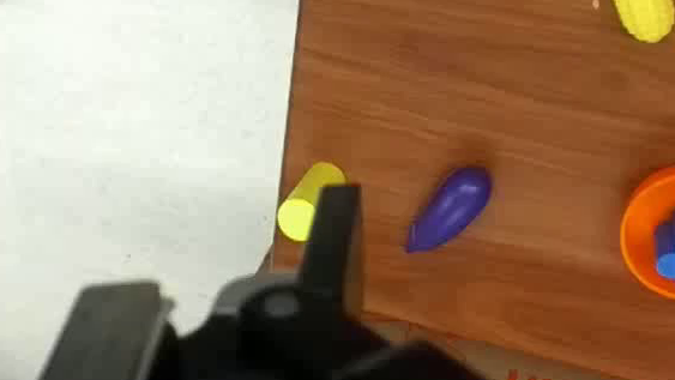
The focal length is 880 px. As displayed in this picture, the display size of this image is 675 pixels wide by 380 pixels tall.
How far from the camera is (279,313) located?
0.115 metres

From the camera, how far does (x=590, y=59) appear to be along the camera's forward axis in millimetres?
555

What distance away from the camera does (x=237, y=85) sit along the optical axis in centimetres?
155.6

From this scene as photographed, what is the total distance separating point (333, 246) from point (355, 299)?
0.015 metres

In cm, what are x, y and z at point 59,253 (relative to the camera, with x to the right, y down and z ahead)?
(-54.6, 12.2, 185.7)

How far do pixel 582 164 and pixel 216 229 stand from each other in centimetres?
118.4

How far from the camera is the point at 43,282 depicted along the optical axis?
190.0cm

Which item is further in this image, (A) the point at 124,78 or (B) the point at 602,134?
(A) the point at 124,78

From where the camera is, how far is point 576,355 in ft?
2.141

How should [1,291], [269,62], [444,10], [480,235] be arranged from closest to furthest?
1. [444,10]
2. [480,235]
3. [269,62]
4. [1,291]

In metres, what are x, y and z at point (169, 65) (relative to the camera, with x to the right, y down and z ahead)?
(-0.290, -0.221, 1.582)

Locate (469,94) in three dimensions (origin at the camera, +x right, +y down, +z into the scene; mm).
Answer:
(90, -66, 593)

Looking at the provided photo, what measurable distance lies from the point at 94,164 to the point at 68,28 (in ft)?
0.874

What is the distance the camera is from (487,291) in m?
0.654

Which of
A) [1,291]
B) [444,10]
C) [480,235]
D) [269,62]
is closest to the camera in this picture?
[444,10]

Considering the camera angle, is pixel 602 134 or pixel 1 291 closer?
pixel 602 134

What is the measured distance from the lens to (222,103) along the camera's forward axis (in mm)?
1580

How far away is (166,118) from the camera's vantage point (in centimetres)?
163.5

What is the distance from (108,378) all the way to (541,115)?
511mm

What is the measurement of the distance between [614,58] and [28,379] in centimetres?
177.4

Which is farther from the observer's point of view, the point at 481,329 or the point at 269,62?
the point at 269,62

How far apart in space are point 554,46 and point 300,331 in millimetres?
484

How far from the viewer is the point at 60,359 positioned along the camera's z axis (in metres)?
0.109
